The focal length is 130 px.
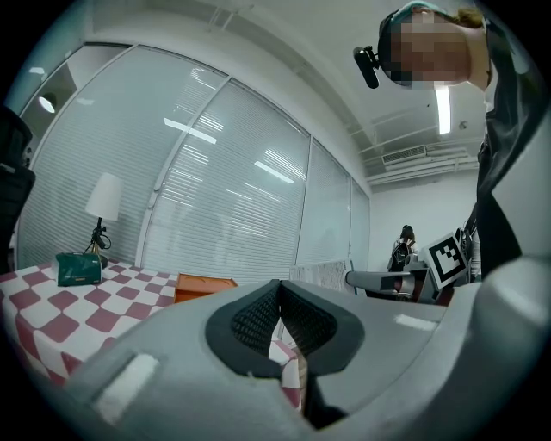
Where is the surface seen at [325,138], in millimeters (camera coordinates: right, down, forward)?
(680, -1131, 1591)

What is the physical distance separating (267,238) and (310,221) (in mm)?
508

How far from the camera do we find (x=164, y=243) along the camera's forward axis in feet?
1.84

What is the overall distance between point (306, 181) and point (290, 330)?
4.287 feet

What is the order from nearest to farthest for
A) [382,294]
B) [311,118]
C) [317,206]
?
[382,294] < [317,206] < [311,118]

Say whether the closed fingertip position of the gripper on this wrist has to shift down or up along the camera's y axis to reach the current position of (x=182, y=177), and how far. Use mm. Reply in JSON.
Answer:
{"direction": "up", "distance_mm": 294}

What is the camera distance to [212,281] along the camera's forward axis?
485mm

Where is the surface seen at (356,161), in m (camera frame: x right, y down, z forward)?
(1.656, -1.182, 2.304)

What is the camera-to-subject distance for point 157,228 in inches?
21.42

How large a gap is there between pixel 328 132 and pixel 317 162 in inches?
30.14

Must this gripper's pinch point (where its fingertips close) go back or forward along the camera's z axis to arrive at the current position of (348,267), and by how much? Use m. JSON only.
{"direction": "forward", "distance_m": 0.103}

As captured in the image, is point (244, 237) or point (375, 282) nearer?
point (375, 282)

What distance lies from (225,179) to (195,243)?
439mm

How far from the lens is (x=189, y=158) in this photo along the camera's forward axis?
65.9 centimetres

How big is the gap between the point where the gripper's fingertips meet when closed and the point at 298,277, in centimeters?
18.9

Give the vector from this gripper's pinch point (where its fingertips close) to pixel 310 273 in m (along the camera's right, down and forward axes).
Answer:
(0.064, 0.065, 0.151)

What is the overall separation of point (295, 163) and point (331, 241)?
3.200 feet

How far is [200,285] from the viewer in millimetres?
409

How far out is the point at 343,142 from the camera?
201.5cm

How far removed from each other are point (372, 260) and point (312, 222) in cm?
212.3

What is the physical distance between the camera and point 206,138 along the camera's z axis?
0.72 meters

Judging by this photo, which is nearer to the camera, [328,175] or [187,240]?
[187,240]

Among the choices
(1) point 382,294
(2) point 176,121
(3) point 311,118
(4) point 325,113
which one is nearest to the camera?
(1) point 382,294

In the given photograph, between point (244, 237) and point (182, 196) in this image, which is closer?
point (182, 196)

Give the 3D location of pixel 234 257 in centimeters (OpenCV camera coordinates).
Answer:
(-27.0, 24.8, 79.5)

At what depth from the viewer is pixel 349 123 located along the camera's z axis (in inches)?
82.79

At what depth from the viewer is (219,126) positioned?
2.525 feet
